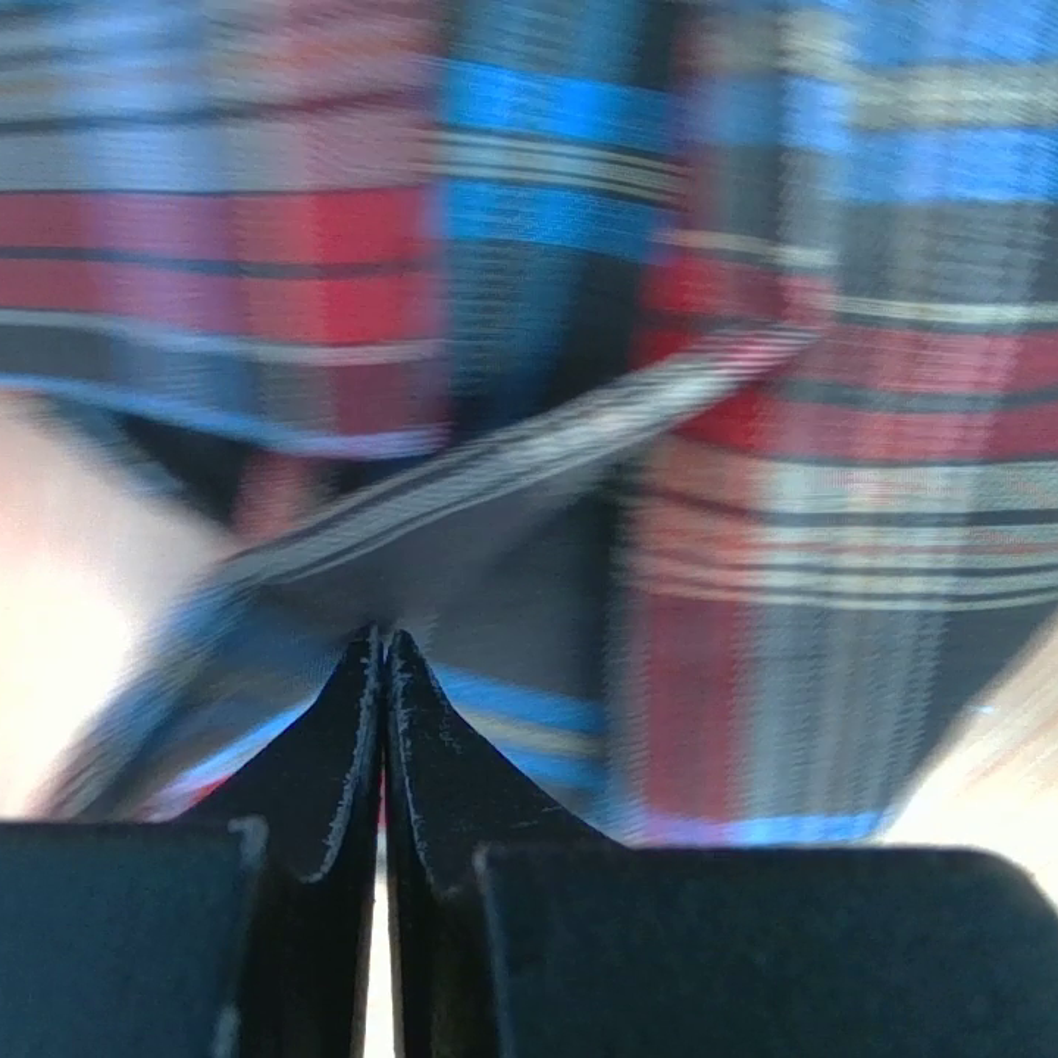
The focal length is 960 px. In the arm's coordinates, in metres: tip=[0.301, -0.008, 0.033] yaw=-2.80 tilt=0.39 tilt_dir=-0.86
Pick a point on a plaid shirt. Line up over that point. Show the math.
Plaid shirt: pixel (853, 329)
Spot straight below the gripper: (413, 557)
Gap right in the image ≈ 0.061 m
Gap up in the image ≈ 0.053 m
Image right, in the arm's axes = (cos(yaw), sin(yaw)) = (cos(-2.80), sin(-2.80)) = (-0.942, -0.335)
Image up, in the arm's axes = (-sin(yaw), cos(yaw)) = (0.335, -0.942)
Move = gap right · image right + gap up · image up = 0.061 · (-0.942, -0.335) + 0.053 · (0.335, -0.942) = (-0.040, -0.070) m
Target = tip + move = (0.301, -0.008) + (-0.040, -0.070) = (0.261, -0.078) m
Length of the move = √((-0.040)² + (-0.070)²) = 0.081 m
Lined up already (within 0.02 m)? 0.081 ≥ 0.02, so no
